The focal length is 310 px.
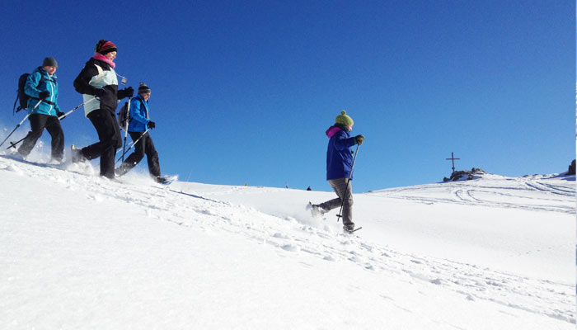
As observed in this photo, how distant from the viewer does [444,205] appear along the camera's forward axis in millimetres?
9930

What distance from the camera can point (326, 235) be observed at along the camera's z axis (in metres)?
3.73

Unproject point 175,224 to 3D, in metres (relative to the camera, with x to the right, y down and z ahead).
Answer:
(-0.74, 0.39, 2.04)

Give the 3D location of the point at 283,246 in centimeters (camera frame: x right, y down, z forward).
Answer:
(-3, 54, 207)

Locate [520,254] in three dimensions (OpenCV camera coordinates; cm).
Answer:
(346, 133, 462)

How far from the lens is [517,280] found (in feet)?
10.3

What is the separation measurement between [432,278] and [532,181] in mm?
28329

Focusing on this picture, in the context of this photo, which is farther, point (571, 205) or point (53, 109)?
point (571, 205)

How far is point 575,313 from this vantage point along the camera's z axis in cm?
213

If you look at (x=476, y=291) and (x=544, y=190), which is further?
(x=544, y=190)

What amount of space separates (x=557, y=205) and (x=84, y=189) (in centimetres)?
1565

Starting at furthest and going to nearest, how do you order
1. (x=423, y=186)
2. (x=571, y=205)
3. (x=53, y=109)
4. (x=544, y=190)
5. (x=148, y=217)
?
1. (x=423, y=186)
2. (x=544, y=190)
3. (x=571, y=205)
4. (x=53, y=109)
5. (x=148, y=217)

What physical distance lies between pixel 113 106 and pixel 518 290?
18.3ft

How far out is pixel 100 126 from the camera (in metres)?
4.73

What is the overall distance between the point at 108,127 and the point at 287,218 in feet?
10.2

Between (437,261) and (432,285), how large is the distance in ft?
5.23

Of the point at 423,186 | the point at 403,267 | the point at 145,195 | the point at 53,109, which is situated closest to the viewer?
the point at 403,267

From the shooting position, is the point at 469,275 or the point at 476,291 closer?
the point at 476,291

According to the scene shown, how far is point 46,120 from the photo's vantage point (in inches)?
223

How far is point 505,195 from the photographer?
15938 mm

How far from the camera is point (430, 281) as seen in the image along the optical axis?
229 cm

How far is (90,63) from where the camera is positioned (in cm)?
462

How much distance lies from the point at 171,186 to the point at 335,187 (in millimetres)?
4020
